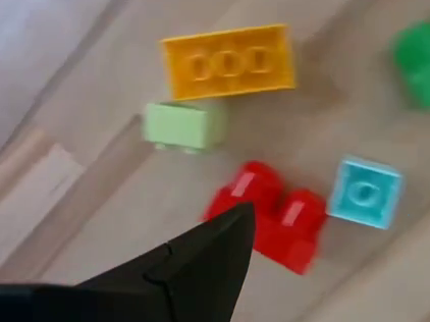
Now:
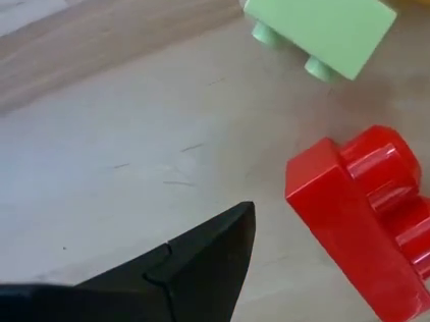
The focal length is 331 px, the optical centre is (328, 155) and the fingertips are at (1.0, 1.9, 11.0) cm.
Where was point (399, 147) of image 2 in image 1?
[258, 170]
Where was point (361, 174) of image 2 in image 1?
[242, 193]
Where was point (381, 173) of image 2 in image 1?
[252, 189]
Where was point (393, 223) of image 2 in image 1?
[277, 214]
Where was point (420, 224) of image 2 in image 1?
[292, 209]
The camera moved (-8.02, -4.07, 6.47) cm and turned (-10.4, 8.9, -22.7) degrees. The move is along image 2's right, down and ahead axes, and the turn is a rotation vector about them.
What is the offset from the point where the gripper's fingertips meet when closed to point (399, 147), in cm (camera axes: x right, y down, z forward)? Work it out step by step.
Match in image 1: (258, 170)
Lens distortion: small
With the camera's turn undone = (258, 170) rotated by (10.4, -8.9, 22.7) degrees = (213, 70)
Shift in x = 213 - 399 = -186 px
Pixels from centre = 213 - 328 = -115 px
Depth = (focal length * move right - pixels from centre * move ahead) / shift = (331 * (-8.02) - (-115) * 6.47) / (-186) = (-2654.62 - (-744.05)) / (-186) = -1910.57 / (-186) = 10.3 cm
Right of the camera = (x - centre x) * depth / focal length = (399 - 328) * 10.3 / 331 = 2.2 cm
Down from the camera = (y - centre y) * depth / focal length = (147 - 155) * 10.3 / 331 = -0.2 cm
Offset = (right, down, depth) - fingertips = (2.2, -0.2, 10.3) - (1.0, 1.9, 11.0) = (1.2, -2.1, -0.7) cm
Is that point where the fingertips would close? no
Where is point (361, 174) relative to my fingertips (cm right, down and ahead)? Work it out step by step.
Match in image 1: (242, 193)
Lens distortion: small
With the camera's turn undone = (242, 193) rotated by (10.4, -8.9, 22.7) degrees = (188, 86)
Shift in x = 188 - 361 = -173 px
Pixels from centre = 188 - 328 = -140 px
Depth = (focal length * move right - pixels from centre * move ahead) / shift = (331 * (-8.02) - (-140) * 6.47) / (-173) = (-2654.62 - (-905.8)) / (-173) = -1748.82 / (-173) = 10.1 cm
Right of the camera = (x - centre x) * depth / focal length = (361 - 328) * 10.1 / 331 = 1.0 cm
Down from the camera = (y - centre y) * depth / focal length = (174 - 155) * 10.1 / 331 = 0.6 cm
Offset = (right, down, depth) - fingertips = (1.0, 0.6, 10.1) - (1.0, 1.9, 11.0) = (0.0, -1.3, -0.9) cm
Is that point where the fingertips would close? maybe
